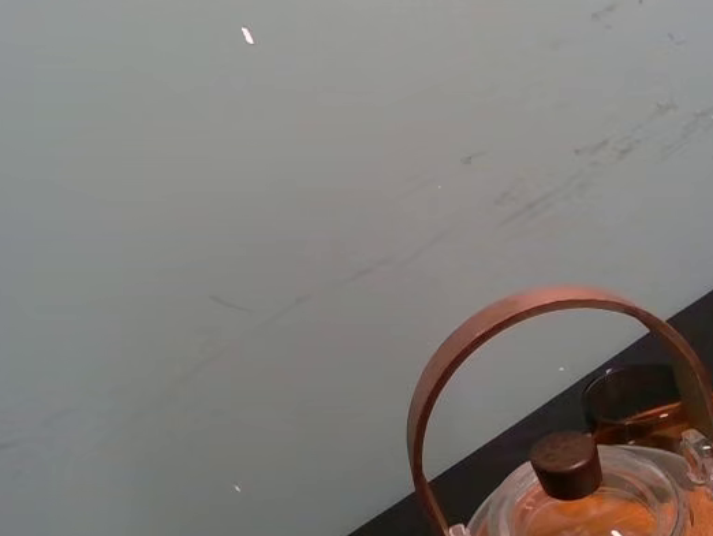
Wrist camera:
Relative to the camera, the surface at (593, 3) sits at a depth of 16.3 in.
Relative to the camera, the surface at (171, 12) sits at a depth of 13.9 in.
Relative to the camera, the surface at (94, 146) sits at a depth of 14.2 in.
